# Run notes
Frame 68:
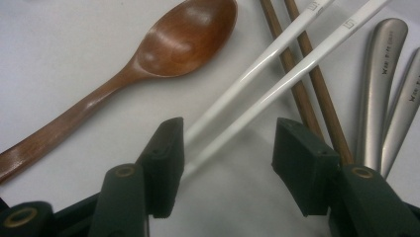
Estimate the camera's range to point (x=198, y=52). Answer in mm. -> ~129 mm
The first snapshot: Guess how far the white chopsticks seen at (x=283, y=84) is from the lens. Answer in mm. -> ~120 mm
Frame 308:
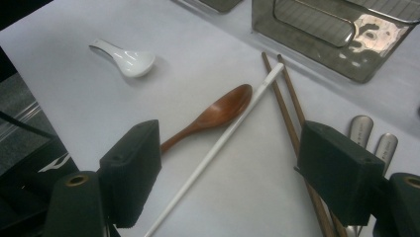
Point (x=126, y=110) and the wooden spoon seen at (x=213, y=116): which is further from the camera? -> point (x=126, y=110)
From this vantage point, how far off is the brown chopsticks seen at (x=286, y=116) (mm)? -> ~208 mm
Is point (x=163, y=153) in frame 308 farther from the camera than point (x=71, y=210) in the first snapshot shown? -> yep
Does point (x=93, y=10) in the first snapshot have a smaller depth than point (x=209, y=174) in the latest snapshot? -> yep
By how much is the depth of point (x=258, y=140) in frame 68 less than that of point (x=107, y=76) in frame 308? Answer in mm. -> 155 mm
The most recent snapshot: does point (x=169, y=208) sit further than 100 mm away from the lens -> yep
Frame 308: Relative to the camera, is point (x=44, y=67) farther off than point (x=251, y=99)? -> yep
